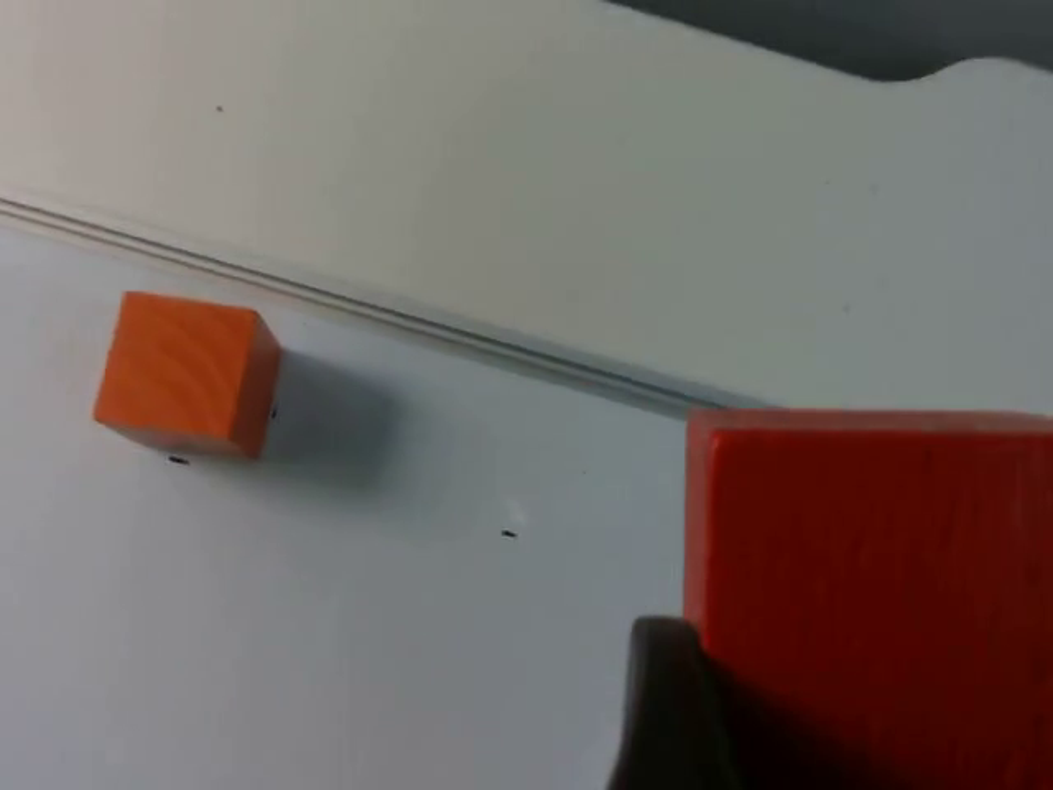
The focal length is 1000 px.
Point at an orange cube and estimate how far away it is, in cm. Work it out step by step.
Position in the image: (191, 366)
Edges: (108, 361), (273, 391)
Apparent size = √((273 - 108)² + (391 - 361)²) = 168 px
Real size ≈ 6.2 cm
Depth = focal length · real size / apparent size = 1000 · 6.2 / 168 = 36.9 cm
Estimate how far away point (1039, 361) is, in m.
0.426
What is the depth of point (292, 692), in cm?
39.4
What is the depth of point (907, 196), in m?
0.437
